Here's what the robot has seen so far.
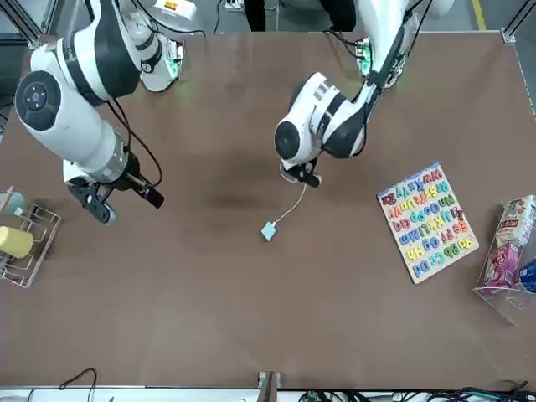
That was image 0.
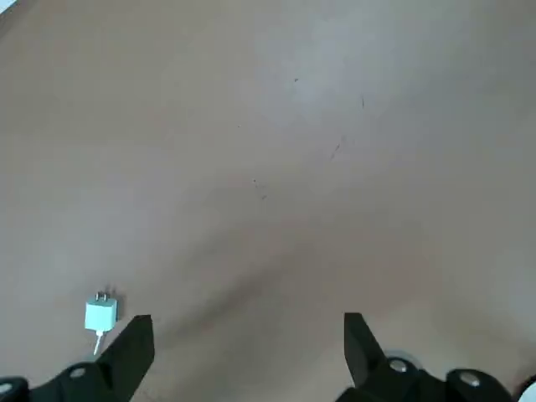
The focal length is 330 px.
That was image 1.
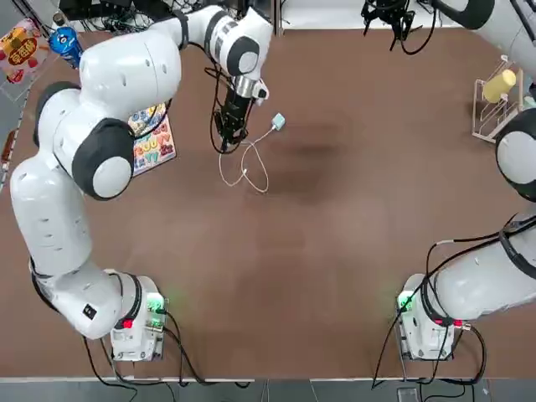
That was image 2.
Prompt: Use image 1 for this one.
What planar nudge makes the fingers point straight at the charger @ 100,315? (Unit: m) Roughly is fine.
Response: 0.26 m left, 0.16 m down

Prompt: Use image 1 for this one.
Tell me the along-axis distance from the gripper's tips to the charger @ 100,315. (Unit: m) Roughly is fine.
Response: 0.33 m

